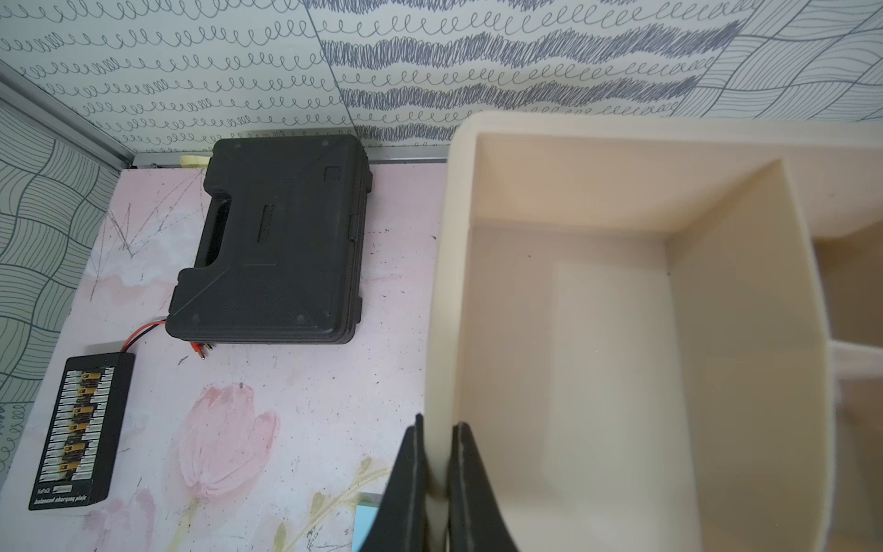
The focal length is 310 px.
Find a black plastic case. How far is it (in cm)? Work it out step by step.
Position in the image: (268, 286)
Edges: (261, 342), (278, 137)
Apparent span = sqrt((278 - 261)**2 + (342 - 137)**2) = 206 px
Actual span ~ 22.6 cm
Depth = focal length * actual span / apparent span = 310 * 22.6 / 206 = 34.0 cm
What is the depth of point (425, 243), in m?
0.392
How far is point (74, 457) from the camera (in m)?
0.328
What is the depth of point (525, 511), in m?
0.136
